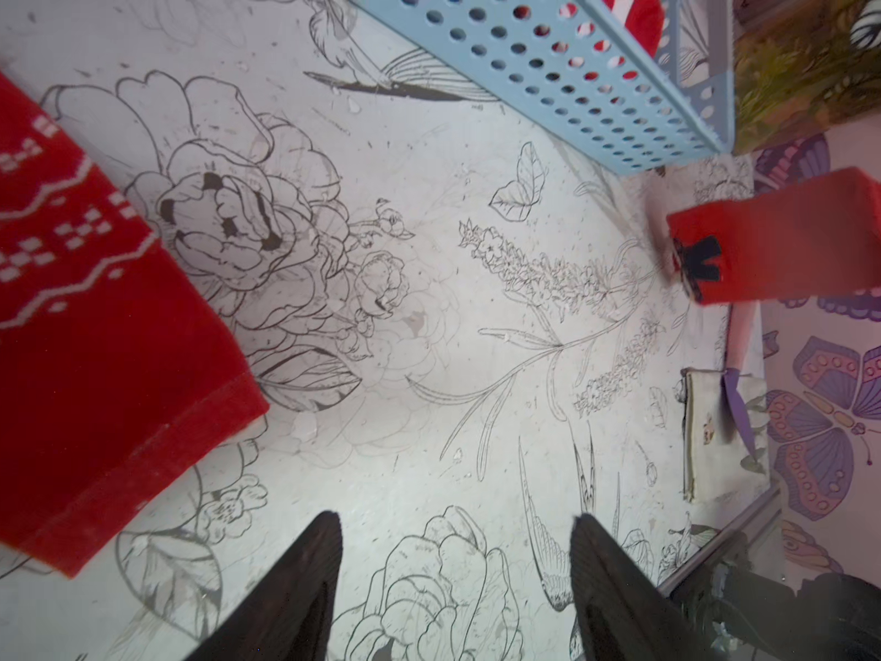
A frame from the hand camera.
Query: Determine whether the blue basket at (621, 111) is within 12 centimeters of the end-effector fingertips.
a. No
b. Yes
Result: a
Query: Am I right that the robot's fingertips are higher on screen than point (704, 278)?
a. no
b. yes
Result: a
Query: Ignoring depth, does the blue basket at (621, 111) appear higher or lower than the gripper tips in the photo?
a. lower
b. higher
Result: b
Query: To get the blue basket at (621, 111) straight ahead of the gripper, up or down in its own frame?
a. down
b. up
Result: b
